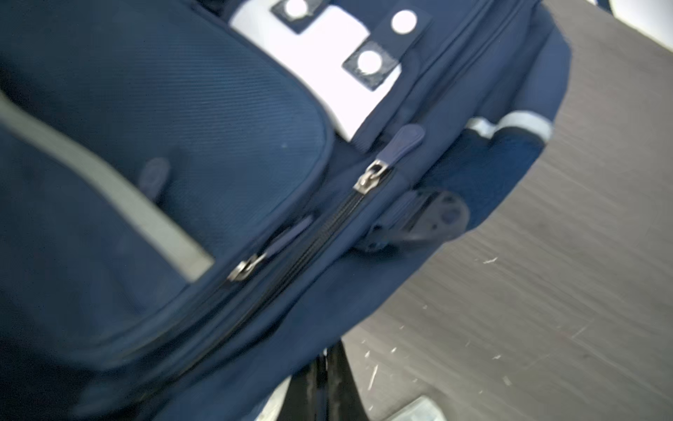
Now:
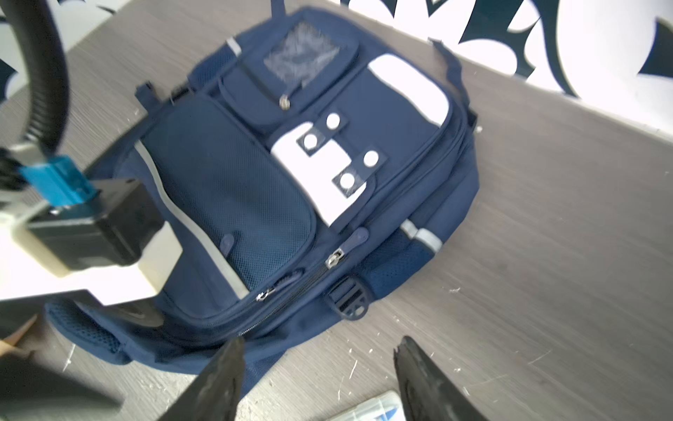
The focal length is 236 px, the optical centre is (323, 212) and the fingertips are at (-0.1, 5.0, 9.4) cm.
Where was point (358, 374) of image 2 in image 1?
[378, 383]
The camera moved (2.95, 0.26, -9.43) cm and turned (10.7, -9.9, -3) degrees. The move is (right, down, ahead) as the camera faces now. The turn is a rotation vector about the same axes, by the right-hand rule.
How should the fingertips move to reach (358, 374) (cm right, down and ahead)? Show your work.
Match in image 1: (378, 383)
Lens distortion: small
Without the rotation = (378, 383) rotated by (-10.7, 9.9, 3) degrees = (426, 481)
Shift in y = 481 − 374 = 107 px
Pixels from centre = 481 − 212 = 269 px
Depth = (focal length × move down − pixels from centre × move ahead) ÷ shift = (236 × 0.26 − 269 × (-9.43)) ÷ 107 = (61.36 − (-2536.67)) ÷ 107 = 2598.03 ÷ 107 = 24.3 cm
Right of the camera ≈ 3.6 cm
Down from the camera ≈ 15.6 cm
Offset = (right, down, depth) − fingertips = (3.6, 15.6, 24.3) − (-0.1, 5.0, 9.4) = (3.7, 10.6, 14.9) cm
Would the fingertips close on that exact spot? no
